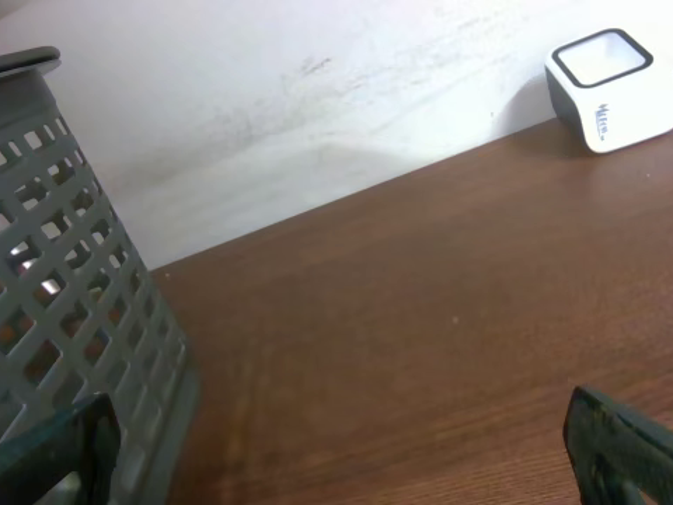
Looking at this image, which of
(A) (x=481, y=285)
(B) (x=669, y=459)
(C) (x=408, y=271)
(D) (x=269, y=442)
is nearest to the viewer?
(B) (x=669, y=459)

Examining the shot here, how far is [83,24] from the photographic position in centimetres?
53.9

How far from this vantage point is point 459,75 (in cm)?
55.0

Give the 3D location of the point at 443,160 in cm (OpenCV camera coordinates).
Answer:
(14.3, -12.2, 60.2)

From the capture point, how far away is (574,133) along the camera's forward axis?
1.617 ft

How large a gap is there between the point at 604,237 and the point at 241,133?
0.440 m

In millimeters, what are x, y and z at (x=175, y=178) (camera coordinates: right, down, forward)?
(-223, -102, 637)

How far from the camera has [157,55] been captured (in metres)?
0.553

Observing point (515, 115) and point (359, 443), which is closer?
point (359, 443)

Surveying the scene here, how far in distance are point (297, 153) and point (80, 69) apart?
0.285 meters

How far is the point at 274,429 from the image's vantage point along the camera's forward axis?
332mm

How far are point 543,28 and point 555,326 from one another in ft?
1.266

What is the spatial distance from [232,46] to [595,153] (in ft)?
1.394

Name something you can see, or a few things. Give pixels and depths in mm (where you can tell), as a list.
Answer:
- white barcode scanner (613, 91): 427 mm
- grey plastic mesh basket (21, 293)

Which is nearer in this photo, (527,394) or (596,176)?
(527,394)

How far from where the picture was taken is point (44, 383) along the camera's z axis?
0.241 m

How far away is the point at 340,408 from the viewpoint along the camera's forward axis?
32.4cm

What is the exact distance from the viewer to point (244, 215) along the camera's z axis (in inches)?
26.08
